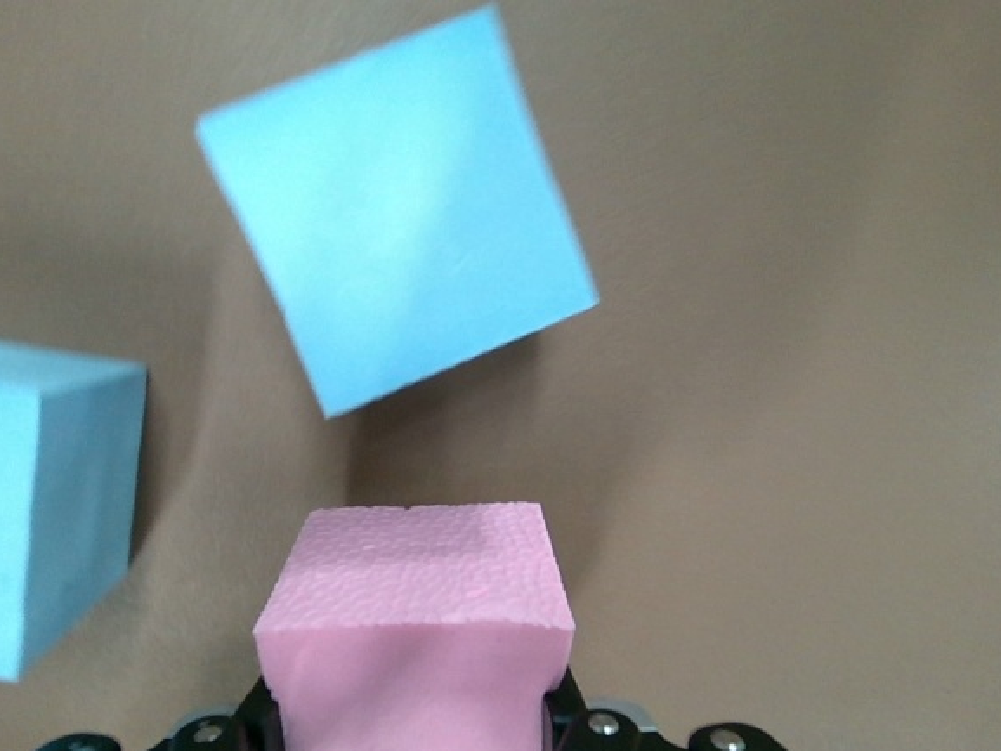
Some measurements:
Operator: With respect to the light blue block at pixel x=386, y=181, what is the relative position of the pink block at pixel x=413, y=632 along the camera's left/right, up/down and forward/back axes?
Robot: 0.5cm right, then 8.5cm down, then 0.2cm back
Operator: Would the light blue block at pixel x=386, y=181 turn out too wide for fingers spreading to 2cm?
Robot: yep
